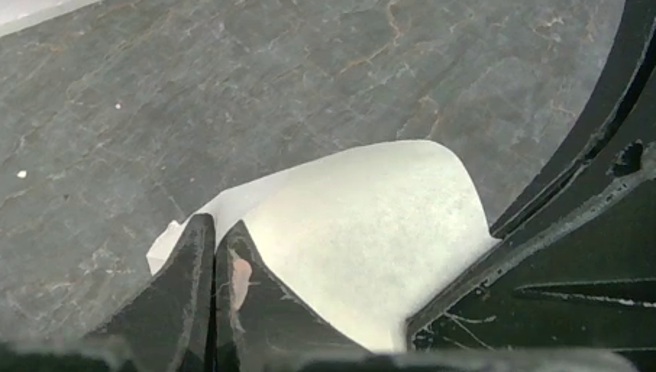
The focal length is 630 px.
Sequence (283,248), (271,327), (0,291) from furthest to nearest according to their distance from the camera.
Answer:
(0,291) → (283,248) → (271,327)

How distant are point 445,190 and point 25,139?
1.361 feet

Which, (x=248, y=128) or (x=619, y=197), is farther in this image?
(x=248, y=128)

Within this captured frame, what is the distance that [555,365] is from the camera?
3.6cm

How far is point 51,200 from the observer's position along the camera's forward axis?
463 millimetres

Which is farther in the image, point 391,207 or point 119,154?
point 119,154

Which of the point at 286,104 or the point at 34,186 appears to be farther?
the point at 286,104

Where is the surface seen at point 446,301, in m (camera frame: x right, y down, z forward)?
(0.032, 0.032, 0.183)

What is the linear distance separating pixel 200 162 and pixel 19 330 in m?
0.18

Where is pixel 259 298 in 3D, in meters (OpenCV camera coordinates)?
(-0.011, 0.017, 0.095)

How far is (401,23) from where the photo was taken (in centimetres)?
60.7

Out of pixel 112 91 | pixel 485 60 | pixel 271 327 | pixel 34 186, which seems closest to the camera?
pixel 271 327

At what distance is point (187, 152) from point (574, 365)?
48.5 cm

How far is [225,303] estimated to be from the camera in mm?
93

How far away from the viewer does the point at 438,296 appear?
0.606 ft

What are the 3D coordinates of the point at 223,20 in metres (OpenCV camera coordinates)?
(-0.099, -0.156, 0.576)

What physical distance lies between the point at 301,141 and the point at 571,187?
363 mm

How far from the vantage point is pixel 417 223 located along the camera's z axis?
7.02 inches

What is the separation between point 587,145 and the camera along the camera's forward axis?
17.9 centimetres

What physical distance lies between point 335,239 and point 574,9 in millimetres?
567

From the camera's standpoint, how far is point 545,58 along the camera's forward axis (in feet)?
2.01

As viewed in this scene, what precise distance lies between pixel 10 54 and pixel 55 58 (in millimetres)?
42

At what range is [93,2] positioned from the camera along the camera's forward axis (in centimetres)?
56.5
